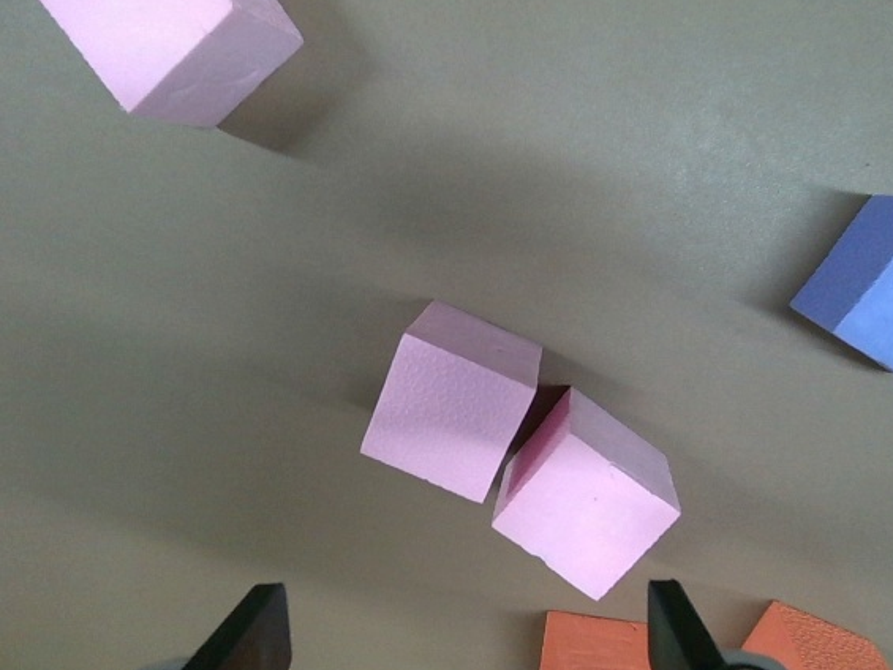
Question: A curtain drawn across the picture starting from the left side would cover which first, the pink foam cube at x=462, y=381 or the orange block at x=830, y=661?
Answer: the pink foam cube

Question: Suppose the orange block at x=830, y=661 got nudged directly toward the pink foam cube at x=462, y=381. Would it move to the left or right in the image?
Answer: left

